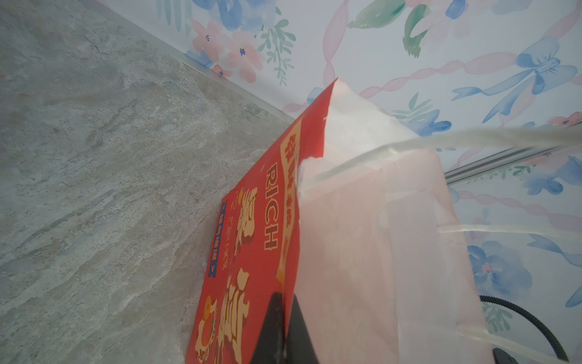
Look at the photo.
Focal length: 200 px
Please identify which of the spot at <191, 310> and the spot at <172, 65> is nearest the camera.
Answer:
The spot at <191, 310>
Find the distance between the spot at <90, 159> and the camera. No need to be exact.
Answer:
0.27m
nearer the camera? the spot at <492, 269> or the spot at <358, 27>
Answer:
The spot at <358, 27>
